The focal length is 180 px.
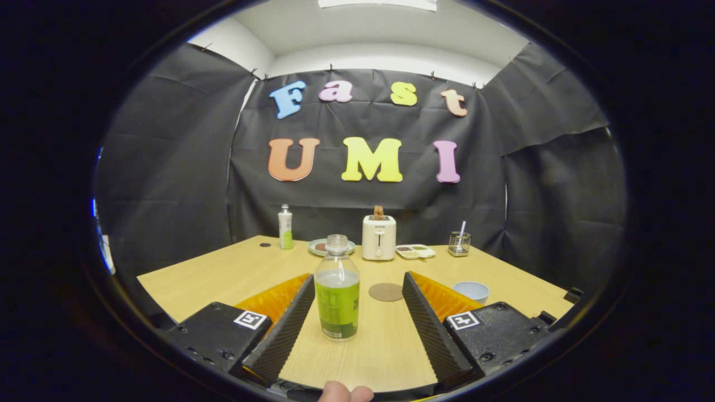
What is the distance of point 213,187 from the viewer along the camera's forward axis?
2.419 feet

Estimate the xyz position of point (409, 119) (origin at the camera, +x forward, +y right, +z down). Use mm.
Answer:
(929, 275, -575)

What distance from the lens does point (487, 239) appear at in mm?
882

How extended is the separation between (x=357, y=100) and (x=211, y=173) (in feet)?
3.25

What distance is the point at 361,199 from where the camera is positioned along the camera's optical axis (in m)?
0.93

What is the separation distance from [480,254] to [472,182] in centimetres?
51.8

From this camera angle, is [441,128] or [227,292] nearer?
[227,292]

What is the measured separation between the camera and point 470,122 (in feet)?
2.91

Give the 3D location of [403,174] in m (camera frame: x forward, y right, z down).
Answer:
(0.931, 0.215, -0.183)

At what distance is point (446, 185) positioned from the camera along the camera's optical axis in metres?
0.92

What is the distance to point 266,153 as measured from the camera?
3.001 ft

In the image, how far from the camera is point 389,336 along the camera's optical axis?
0.21 meters

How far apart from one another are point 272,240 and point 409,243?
71.1cm

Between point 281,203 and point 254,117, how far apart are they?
2.323 ft

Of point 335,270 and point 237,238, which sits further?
point 237,238

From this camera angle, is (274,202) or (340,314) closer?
(340,314)

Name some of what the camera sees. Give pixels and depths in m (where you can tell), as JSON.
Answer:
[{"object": "cup", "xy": [471, 290]}, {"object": "bottle", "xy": [337, 290], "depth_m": 0.173}, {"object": "coaster", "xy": [386, 291], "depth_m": 0.376}, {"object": "plate", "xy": [324, 246]}, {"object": "toaster", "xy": [379, 237], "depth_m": 0.610}]

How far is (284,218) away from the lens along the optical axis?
67.7 centimetres
